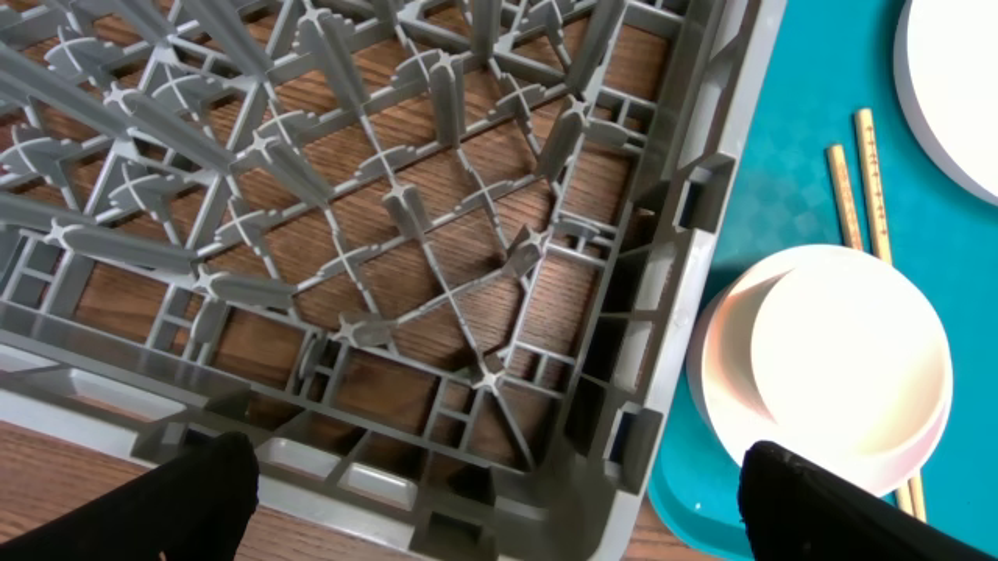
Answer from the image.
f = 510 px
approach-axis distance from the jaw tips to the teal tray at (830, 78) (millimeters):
243
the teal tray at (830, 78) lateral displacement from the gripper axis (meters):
right by 0.19
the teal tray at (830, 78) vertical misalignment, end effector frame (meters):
up by 0.05
